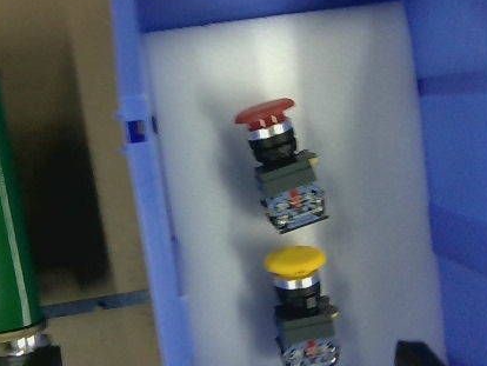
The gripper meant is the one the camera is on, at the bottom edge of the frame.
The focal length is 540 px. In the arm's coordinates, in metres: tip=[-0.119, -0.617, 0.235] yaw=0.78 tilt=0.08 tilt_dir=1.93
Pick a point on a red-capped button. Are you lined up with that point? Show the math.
Red-capped button: at (265, 114)
Going straight down, the gripper lands at: (194, 241)
Gap right in the picture ≈ 0.041 m
Gap up in the picture ≈ 0.082 m
Picture right, in the arm's axes = (cos(yaw), sin(yaw)) = (cos(0.78), sin(0.78)) = (0.711, 0.703)
Picture up, in the arm's axes = (-sin(yaw), cos(yaw)) = (-0.703, 0.711)
Move = gap right · picture right + gap up · picture up = 0.041 · (0.711, 0.703) + 0.082 · (-0.703, 0.711) = (-0.028, 0.087) m
New position = tip + move = (-0.119, -0.617) + (-0.028, 0.087) = (-0.147, -0.530) m
Distance to move = √((-0.028)² + 0.087²) = 0.091 m
Lined up (within 0.02 m)? 0.091 ≥ 0.02, so no
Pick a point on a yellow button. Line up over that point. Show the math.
Yellow button: at (295, 261)
Going straight down, the gripper lands at: (194, 241)
Gap right in the picture ≈ 0.062 m
Gap up in the picture ≈ -0.010 m
Picture right, in the arm's axes = (cos(yaw), sin(yaw)) = (cos(0.78), sin(0.78)) = (0.711, 0.703)
Picture up, in the arm's axes = (-sin(yaw), cos(yaw)) = (-0.703, 0.711)
Move = gap right · picture right + gap up · picture up = 0.062 · (0.711, 0.703) + (-0.010) · (-0.703, 0.711) = (0.051, 0.036) m
New position = tip + move = (-0.119, -0.617) + (0.051, 0.036) = (-0.068, -0.581) m
Distance to move = √(0.051² + 0.036²) = 0.062 m
Lined up before moving (within 0.02 m)? 0.062 ≥ 0.02, so no
